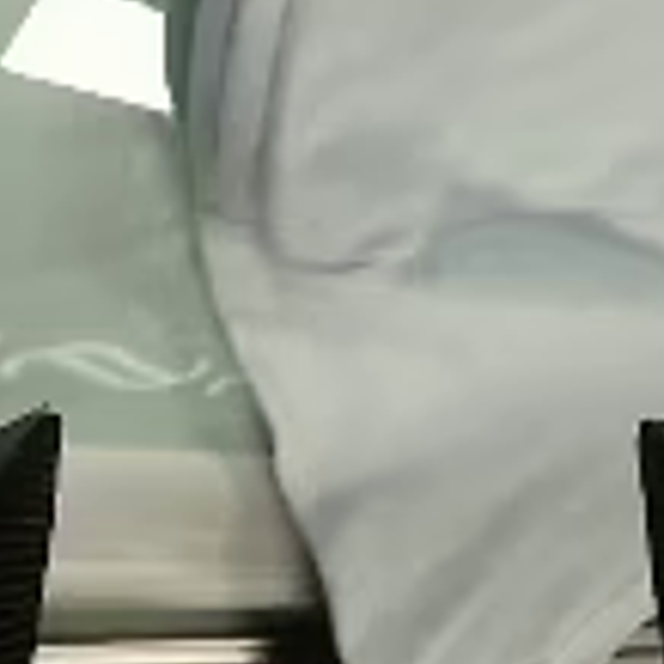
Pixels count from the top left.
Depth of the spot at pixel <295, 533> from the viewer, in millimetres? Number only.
288
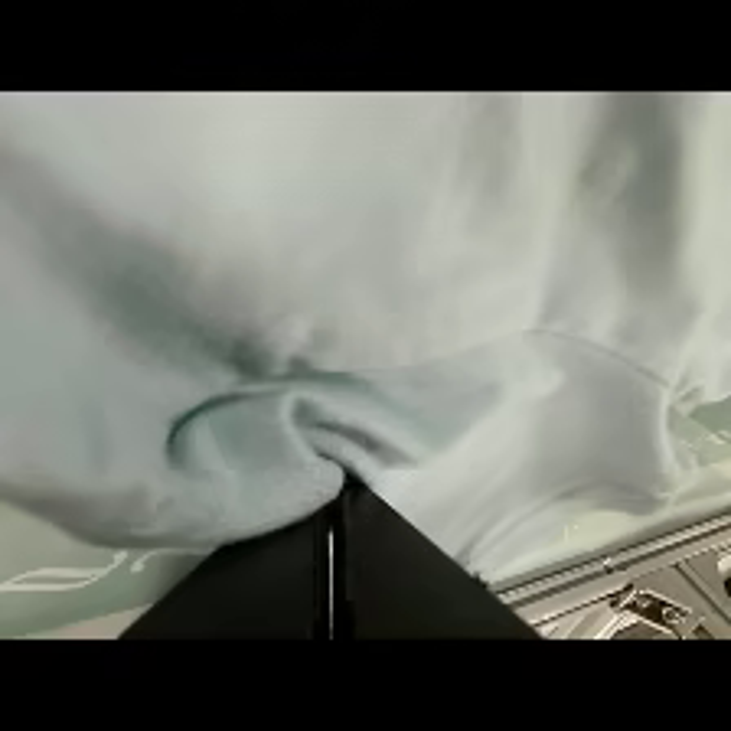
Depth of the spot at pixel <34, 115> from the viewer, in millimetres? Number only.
100
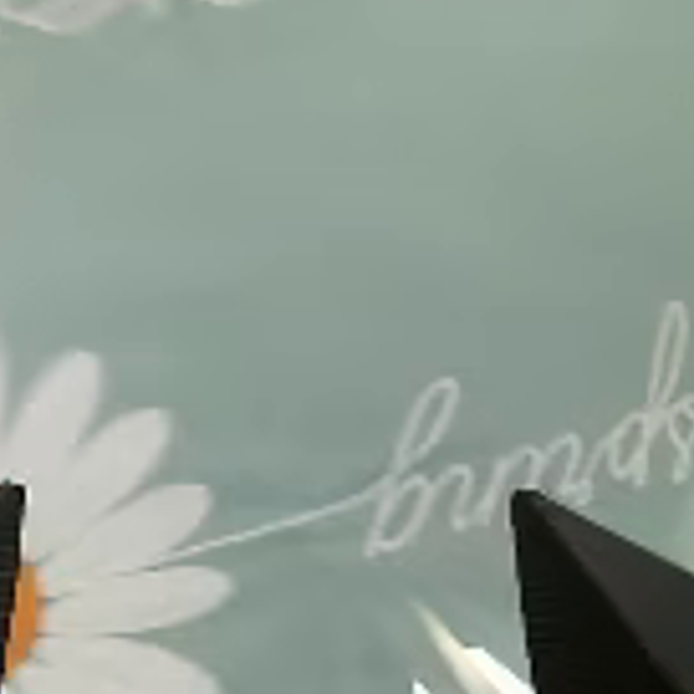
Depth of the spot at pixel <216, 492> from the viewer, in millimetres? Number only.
267
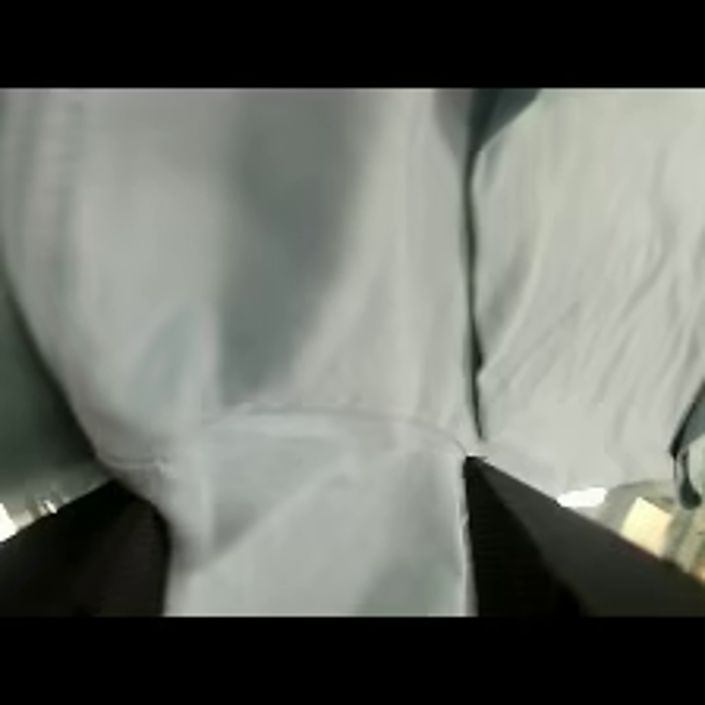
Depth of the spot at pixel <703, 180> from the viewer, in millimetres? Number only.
315
